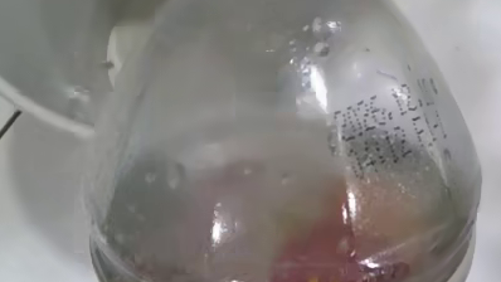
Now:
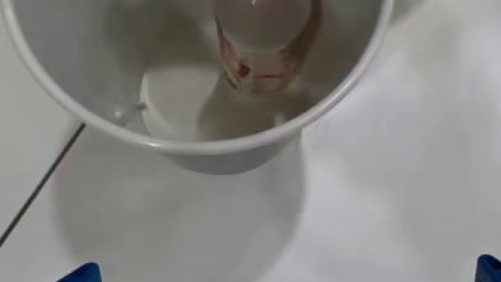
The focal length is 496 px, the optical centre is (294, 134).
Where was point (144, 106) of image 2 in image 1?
[110, 64]
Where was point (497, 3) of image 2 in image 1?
out of view
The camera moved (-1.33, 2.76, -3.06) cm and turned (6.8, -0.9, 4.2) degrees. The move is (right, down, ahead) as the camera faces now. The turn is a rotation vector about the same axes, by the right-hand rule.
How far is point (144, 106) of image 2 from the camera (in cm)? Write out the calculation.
In image 1: (110, 64)
Lens distortion: small
With the camera's turn undone = (110, 64) rotated by (-6.8, 0.9, -4.2) degrees = (118, 137)
Disparity in y = 137 - 106 = 31 px
Pixels from centre = 137 - 134 = 3 px
Depth = (focal length × move down - pixels from centre × move ahead) / disparity = (496 × 2.76 - 3 × (-3.06)) / 31 = (1368.96 - (-9.18)) / 31 = 1378.14 / 31 = 44.5 cm
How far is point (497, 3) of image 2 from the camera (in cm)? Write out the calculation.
In image 1: out of view, so can't triangulate
Estimated depth ≈ 53.1 cm
